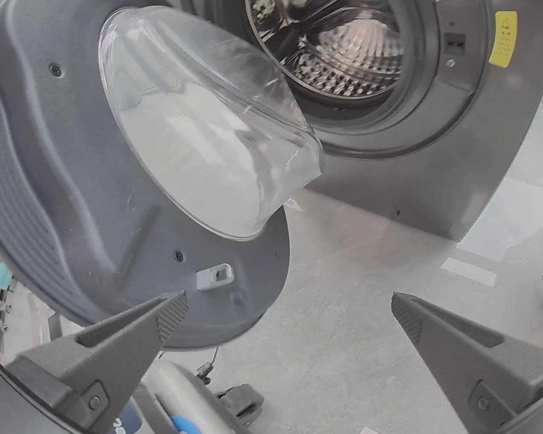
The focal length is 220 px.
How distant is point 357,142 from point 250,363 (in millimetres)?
592

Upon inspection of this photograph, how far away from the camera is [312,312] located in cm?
54.2

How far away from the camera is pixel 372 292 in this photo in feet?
1.632

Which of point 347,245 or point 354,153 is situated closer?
point 354,153

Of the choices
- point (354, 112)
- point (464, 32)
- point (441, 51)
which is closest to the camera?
point (464, 32)

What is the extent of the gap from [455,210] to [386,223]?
0.219m

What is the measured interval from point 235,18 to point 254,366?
0.764 meters

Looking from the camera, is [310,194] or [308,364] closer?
[308,364]

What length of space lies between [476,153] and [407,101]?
0.117 meters

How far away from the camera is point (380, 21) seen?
34.1 cm

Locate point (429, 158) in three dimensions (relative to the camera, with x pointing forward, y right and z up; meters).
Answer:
(0.277, 0.236, 0.081)

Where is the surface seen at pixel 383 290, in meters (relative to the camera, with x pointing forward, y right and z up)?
(0.487, 0.261, -0.181)

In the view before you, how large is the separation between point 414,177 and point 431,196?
2.21 inches

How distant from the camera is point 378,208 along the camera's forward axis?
517 mm

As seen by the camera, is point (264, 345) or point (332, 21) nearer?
point (332, 21)

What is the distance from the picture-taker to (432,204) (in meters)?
0.367

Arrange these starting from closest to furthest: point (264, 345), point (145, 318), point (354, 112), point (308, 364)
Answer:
point (145, 318) → point (354, 112) → point (308, 364) → point (264, 345)

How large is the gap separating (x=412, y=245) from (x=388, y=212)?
0.104 meters

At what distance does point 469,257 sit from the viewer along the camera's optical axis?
41.2cm

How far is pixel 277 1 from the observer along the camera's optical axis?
409 mm

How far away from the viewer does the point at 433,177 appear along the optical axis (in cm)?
30.4

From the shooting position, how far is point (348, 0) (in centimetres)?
33.3

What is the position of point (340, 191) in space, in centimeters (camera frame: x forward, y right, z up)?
(56.4, 18.0, 6.5)
